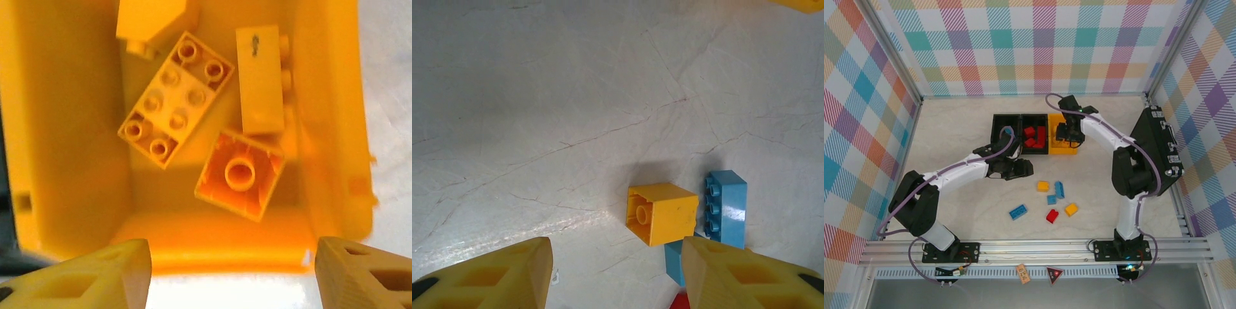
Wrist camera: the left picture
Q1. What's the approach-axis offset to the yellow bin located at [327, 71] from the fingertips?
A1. approx. 3.1cm

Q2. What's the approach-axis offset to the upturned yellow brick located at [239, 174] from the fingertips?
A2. approx. 4.8cm

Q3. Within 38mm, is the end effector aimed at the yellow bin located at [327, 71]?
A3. no

